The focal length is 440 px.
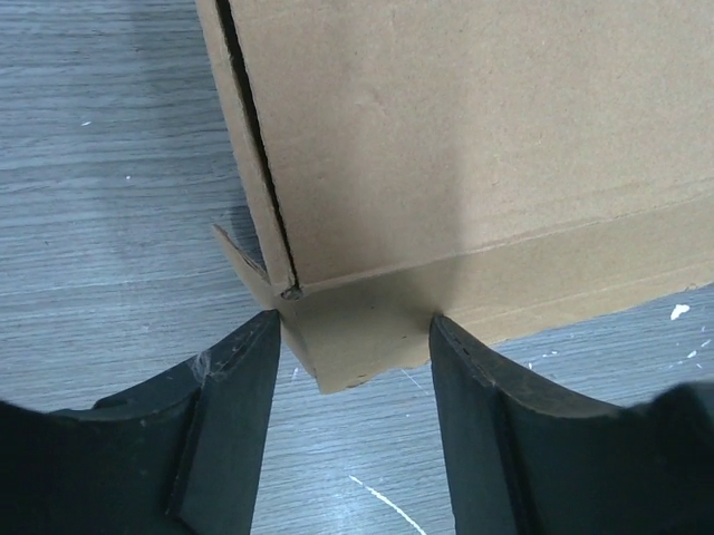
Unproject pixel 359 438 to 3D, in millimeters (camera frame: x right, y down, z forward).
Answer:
(1, 79, 203)

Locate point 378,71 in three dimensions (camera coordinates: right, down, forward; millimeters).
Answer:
(5, -46, 101)

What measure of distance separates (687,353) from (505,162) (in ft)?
0.616

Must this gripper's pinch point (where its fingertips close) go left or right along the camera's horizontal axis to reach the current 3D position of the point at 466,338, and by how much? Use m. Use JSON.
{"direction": "right", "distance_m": 0.032}

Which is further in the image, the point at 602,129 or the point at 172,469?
the point at 602,129

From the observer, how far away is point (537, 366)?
0.211m

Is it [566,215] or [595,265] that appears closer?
[566,215]

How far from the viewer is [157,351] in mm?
177

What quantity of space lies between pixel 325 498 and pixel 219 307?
0.353 ft

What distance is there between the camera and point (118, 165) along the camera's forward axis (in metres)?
0.157

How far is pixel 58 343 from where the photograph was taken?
0.169 metres

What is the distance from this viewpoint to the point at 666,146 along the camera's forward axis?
123 millimetres

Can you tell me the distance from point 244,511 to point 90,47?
0.505ft

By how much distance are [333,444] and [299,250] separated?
0.412 feet

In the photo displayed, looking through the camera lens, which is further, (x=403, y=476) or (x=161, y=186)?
(x=403, y=476)

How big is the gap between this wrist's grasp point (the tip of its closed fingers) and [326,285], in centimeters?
3.8

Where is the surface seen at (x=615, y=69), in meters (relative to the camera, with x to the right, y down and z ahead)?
(0.068, -0.053, 0.114)

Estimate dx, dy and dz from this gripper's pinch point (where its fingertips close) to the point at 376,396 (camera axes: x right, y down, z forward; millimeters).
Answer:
(11, 41, 50)

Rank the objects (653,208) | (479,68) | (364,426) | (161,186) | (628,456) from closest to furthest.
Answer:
(628,456) < (479,68) < (653,208) < (161,186) < (364,426)

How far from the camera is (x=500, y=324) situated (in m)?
0.162

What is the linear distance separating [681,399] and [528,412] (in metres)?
0.029

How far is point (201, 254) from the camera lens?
17.0 centimetres

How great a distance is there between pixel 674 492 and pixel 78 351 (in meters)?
0.192

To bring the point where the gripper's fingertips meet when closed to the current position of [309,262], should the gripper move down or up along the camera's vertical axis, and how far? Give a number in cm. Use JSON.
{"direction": "up", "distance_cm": 1.9}

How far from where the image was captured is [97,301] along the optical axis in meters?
0.168

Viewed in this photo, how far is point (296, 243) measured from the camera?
0.356 ft

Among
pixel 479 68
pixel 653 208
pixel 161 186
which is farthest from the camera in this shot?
pixel 161 186
